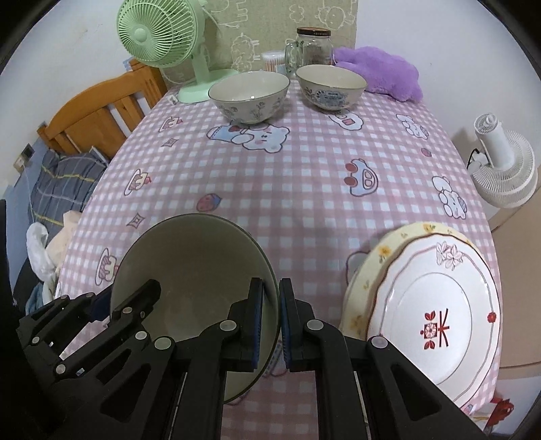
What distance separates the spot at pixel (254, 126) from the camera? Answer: It's about 31.0 centimeters away.
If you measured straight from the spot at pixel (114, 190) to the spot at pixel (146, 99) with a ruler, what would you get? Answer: It comes to 43.5 centimeters.
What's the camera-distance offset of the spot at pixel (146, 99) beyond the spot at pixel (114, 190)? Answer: 20.8 centimeters, approximately.
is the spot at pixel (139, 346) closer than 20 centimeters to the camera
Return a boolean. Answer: True
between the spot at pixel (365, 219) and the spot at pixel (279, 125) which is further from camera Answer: I'd go with the spot at pixel (279, 125).
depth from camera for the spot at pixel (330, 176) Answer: Approximately 24.9 centimeters.
